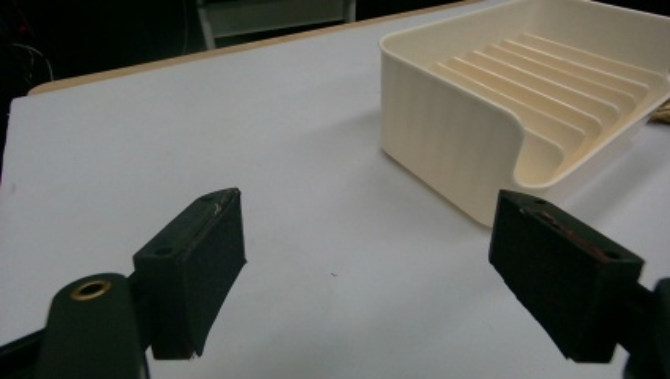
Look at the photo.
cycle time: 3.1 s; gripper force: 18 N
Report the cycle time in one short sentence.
The cycle time is 3.1 s.
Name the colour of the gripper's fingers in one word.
Black
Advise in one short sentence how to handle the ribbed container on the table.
Grip it gently by one of its thin side walls and keep it level as you lift.
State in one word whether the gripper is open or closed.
Open
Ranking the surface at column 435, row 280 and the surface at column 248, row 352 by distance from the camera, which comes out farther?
the surface at column 435, row 280
